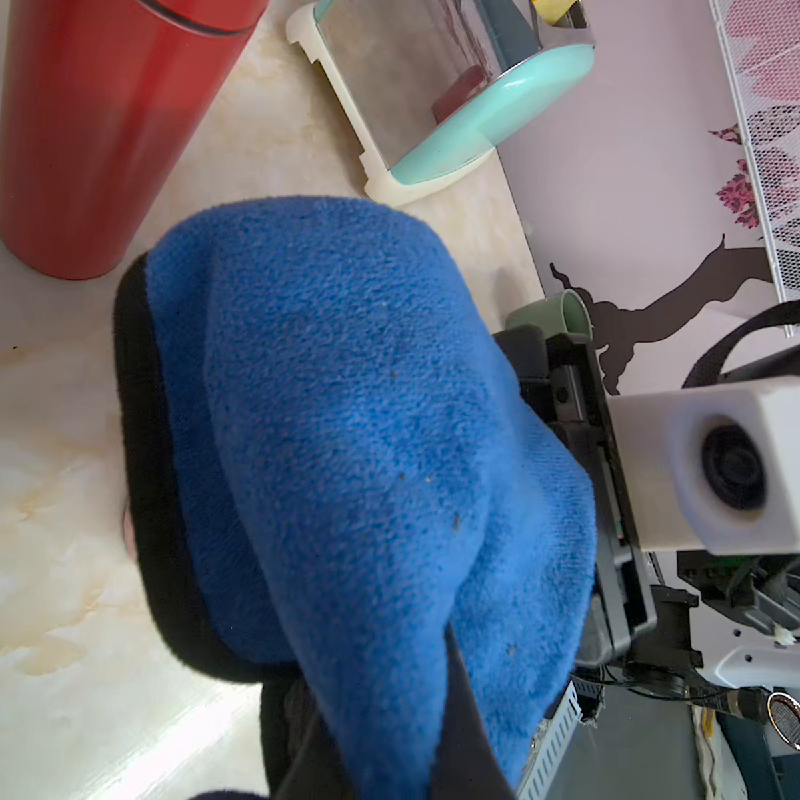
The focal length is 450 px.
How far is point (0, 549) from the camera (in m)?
0.22
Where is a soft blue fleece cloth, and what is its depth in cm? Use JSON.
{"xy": [385, 501], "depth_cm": 6.8}
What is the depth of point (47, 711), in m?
0.22
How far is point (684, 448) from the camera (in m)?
0.11
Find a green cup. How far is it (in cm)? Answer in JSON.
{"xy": [558, 315], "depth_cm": 53.0}
